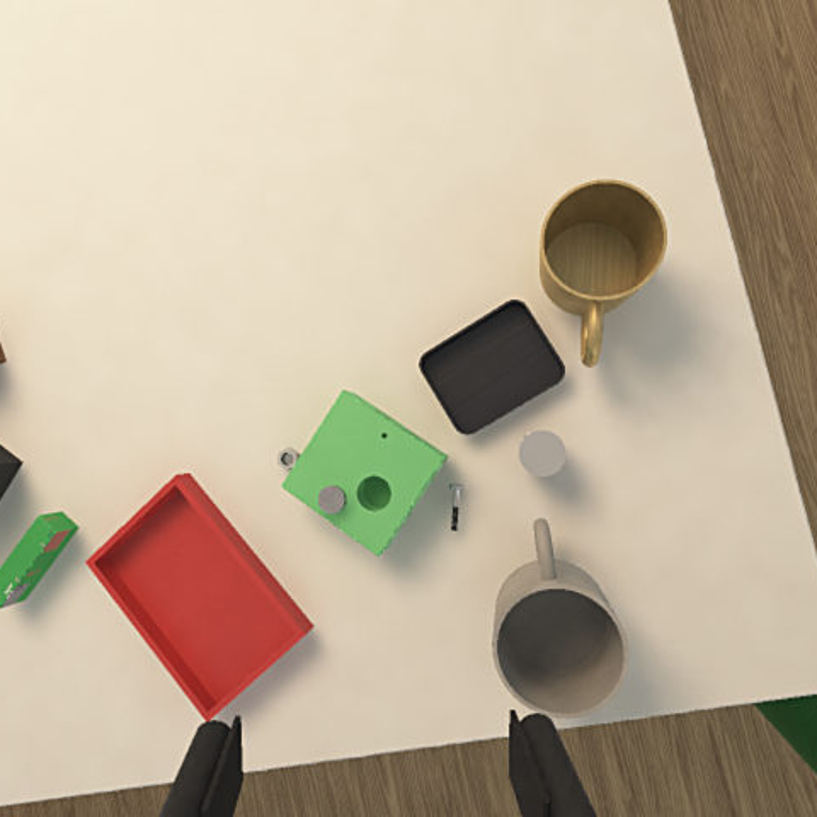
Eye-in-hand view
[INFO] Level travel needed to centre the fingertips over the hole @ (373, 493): 7.4cm
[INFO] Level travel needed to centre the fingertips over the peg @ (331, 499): 10.3cm
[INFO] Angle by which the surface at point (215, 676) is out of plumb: 90°
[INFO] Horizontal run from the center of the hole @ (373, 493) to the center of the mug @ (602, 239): 23.2cm
